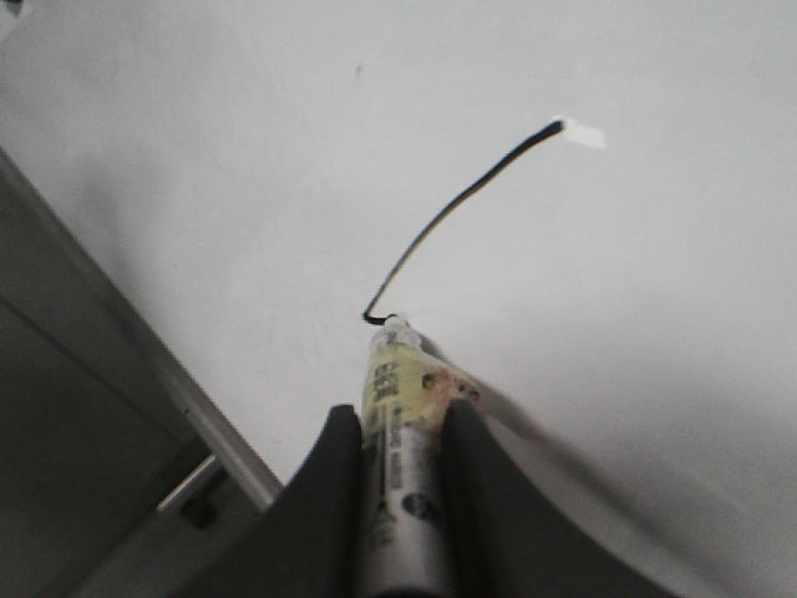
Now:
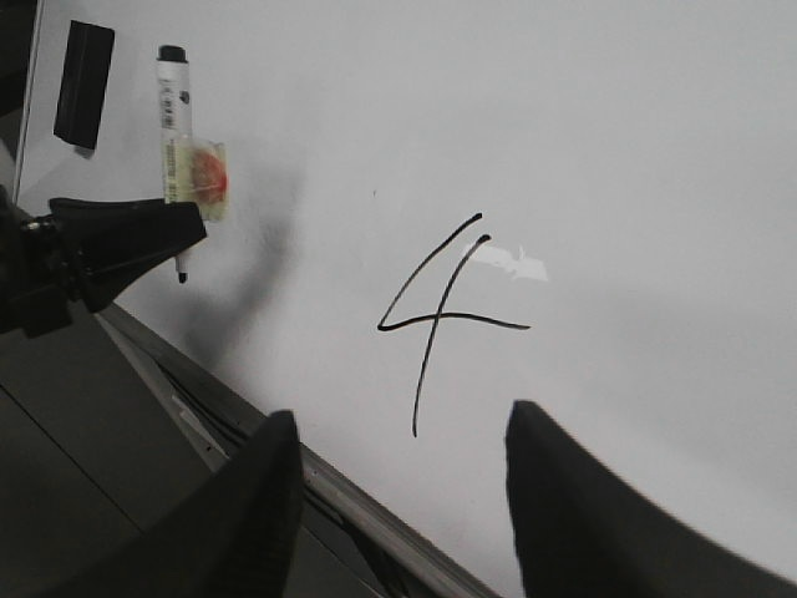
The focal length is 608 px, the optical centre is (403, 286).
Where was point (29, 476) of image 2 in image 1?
[34, 380]
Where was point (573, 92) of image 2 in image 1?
out of view
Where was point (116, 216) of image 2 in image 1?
moved
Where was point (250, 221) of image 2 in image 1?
[181, 112]
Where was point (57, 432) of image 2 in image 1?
[59, 335]
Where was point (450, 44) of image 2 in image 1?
out of view
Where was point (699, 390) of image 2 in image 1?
out of view
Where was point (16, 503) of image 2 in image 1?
[24, 408]
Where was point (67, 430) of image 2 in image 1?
[70, 332]
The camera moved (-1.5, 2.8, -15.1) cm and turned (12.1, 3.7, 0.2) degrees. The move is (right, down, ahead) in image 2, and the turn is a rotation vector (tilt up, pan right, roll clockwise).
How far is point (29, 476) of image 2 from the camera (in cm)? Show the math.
In image 1: (34, 380)
Lens distortion: small
Without the rotation = (34, 380) rotated by (-12.1, -3.7, -0.2) degrees = (-46, 527)
Parallax in x = -46 − 29 = -75 px
Pixels from centre = -46 − 403 = -449 px
Depth = (focal length × move right − pixels from centre × move ahead) ÷ parallax = (608 × (-1.5) − (-449) × (-15.1)) ÷ (-75) = (-912 − 6779.9) ÷ (-75) = -7691.9 ÷ (-75) = 102.6 cm
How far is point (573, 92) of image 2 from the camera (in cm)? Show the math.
In image 1: out of view, so can't triangulate
Depth by eye ≈ 27.9 cm
